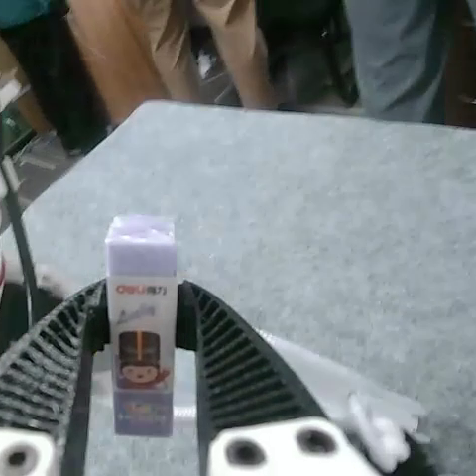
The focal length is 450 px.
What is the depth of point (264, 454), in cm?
7.5
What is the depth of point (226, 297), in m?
0.419
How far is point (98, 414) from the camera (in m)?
0.385
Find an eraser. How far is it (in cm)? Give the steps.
Pixel: (142, 285)
Edges: (110, 327), (174, 325)
Span in the image = sqrt((174 - 110)**2 + (327 - 325)**2) = 64 px
True span ~ 1.8 cm
Distance = focal length * true span / span in the image = 450 * 1.8 / 64 = 12.7 cm
